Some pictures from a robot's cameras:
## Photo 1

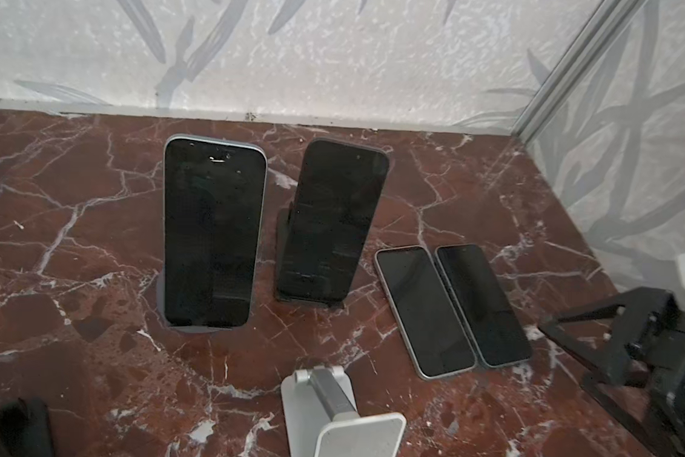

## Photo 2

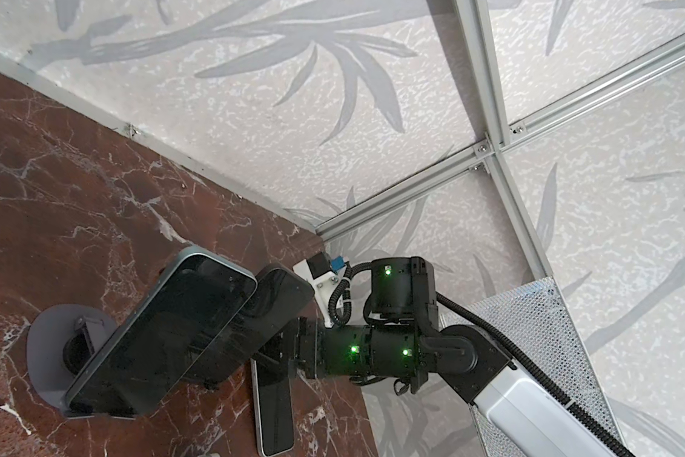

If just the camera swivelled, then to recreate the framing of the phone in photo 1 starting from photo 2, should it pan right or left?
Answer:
Left
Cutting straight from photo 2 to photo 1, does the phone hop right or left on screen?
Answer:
Right
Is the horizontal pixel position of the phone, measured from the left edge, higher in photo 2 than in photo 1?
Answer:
No
